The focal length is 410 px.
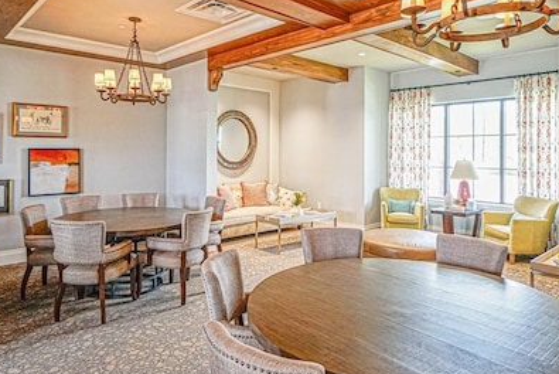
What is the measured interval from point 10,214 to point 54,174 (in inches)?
27.5

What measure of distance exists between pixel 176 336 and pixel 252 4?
109 inches

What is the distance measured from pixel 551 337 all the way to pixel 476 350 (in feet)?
1.16

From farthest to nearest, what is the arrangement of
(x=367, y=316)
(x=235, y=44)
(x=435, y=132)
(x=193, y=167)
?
1. (x=435, y=132)
2. (x=193, y=167)
3. (x=235, y=44)
4. (x=367, y=316)

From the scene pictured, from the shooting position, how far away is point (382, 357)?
4.95 ft

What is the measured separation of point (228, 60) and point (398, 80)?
373cm

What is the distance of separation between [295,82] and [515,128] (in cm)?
409

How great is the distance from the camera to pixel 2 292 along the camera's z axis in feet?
13.9

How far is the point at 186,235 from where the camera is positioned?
3933 millimetres

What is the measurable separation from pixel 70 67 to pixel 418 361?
18.9 feet

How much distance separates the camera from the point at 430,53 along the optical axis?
5465 millimetres

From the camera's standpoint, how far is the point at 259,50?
4.91m

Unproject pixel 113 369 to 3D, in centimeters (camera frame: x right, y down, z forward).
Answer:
(-111, 120, 286)

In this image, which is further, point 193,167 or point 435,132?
point 435,132

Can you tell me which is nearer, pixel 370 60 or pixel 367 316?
pixel 367 316

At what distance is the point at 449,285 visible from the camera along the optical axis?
228cm

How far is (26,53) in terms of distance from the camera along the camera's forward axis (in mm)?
5178

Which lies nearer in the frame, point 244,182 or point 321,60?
point 321,60

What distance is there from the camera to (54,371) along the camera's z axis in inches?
111

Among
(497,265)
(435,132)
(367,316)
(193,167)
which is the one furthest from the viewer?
(435,132)

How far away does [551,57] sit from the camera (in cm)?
586

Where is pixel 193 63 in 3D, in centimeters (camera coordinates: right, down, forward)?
(-130, -188, 601)

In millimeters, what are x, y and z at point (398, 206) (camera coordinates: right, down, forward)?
(2027, 292, 7078)
